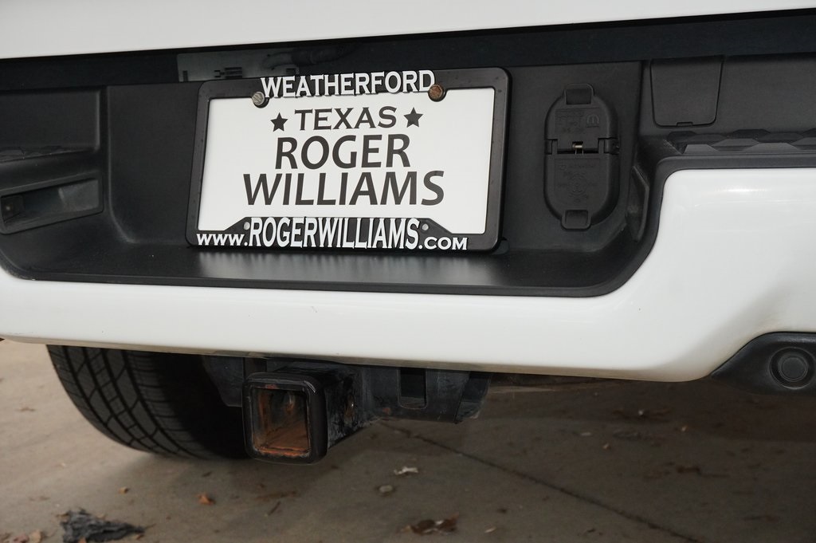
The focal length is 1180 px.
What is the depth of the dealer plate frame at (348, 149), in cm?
106.2
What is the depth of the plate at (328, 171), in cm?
106.2
